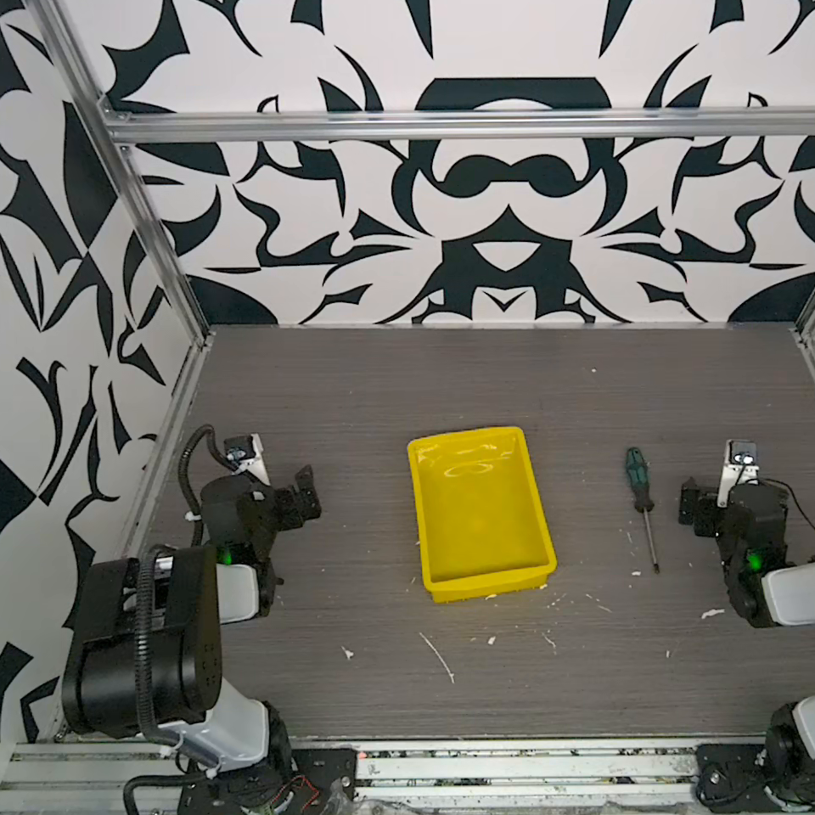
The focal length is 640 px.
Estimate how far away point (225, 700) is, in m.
0.58
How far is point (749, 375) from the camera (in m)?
1.20
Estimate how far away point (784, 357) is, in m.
1.23
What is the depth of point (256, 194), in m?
1.06
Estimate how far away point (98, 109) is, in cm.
92.2
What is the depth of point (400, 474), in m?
0.96
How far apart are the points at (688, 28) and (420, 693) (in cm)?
95.0
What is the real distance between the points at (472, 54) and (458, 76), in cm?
3.4
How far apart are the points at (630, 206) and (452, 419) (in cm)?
47.1
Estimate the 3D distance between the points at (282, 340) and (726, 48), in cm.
90.4
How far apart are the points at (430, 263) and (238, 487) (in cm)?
58.3
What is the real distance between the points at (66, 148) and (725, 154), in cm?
97.1
